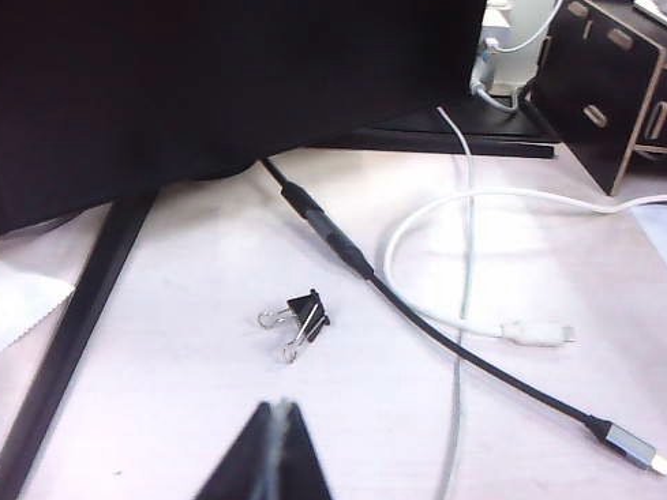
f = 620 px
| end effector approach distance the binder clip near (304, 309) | 17.8 cm |
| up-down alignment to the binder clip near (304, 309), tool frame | 13.3 cm down |
